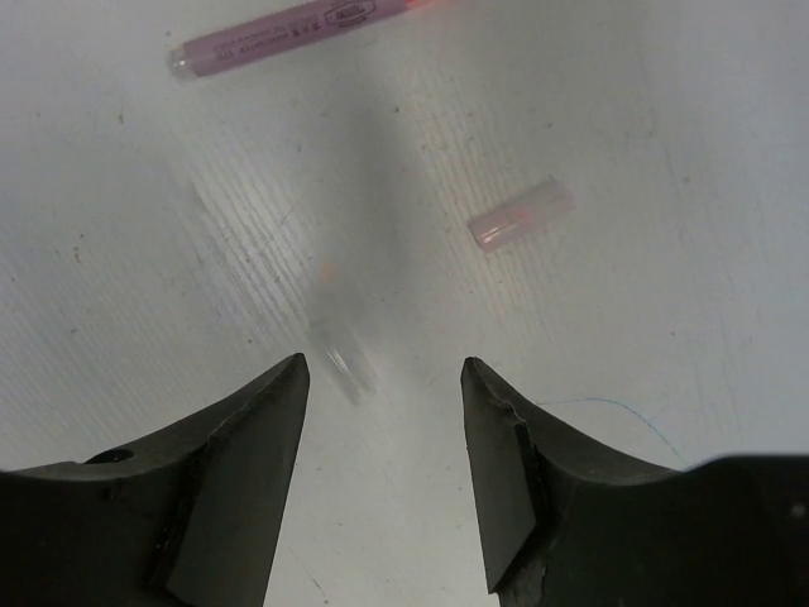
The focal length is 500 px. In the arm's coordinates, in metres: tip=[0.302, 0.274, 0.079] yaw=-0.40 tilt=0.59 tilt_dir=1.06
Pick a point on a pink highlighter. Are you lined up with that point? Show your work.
Pink highlighter: pixel (298, 25)
Where the gripper would land: (379, 307)
Error right in the picture ≈ -0.027 m
Error up in the picture ≈ 0.103 m
Picture right, in the arm's axes = (cos(yaw), sin(yaw)) = (cos(-0.40), sin(-0.40)) = (0.921, -0.389)
Picture up, in the arm's axes = (-sin(yaw), cos(yaw)) = (0.389, 0.921)
Move = error right * picture right + error up * picture up = -0.027 * (0.921, -0.389) + 0.103 * (0.389, 0.921) = (0.015, 0.105) m
Goal = tip + move = (0.302, 0.274) + (0.015, 0.105) = (0.317, 0.379) m
Distance to move = sqrt(0.015^2 + 0.105^2) = 0.106 m
Lined up (within 0.02 m)? 0.106 >= 0.02, so no
